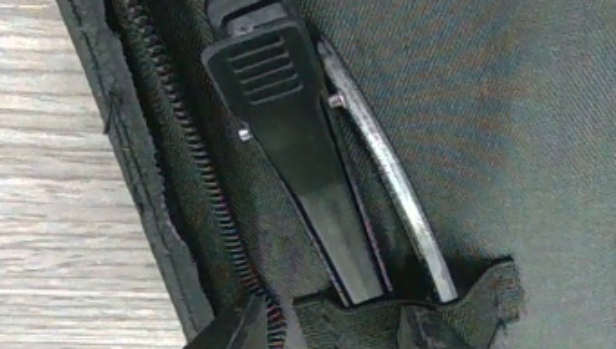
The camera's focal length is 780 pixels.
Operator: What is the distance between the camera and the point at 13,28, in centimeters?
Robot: 12.7 cm
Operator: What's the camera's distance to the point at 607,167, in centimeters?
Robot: 13.7 cm
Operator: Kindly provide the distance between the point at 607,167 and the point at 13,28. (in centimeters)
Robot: 10.3 cm
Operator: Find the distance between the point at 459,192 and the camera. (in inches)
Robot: 5.5 in
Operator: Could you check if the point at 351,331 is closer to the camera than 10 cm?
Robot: No
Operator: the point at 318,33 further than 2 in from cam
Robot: Yes
